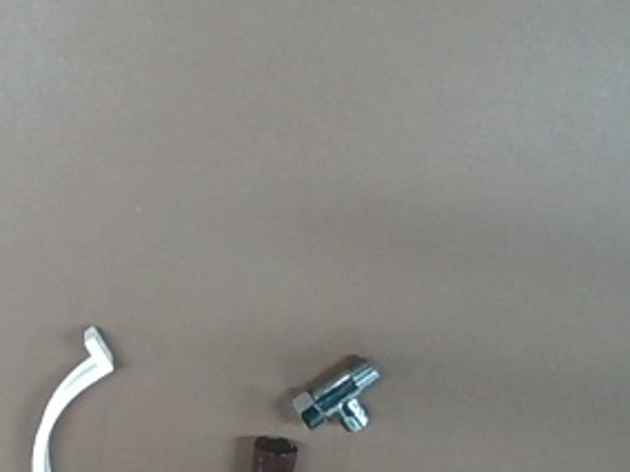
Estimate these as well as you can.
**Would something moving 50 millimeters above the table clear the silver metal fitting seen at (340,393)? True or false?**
true

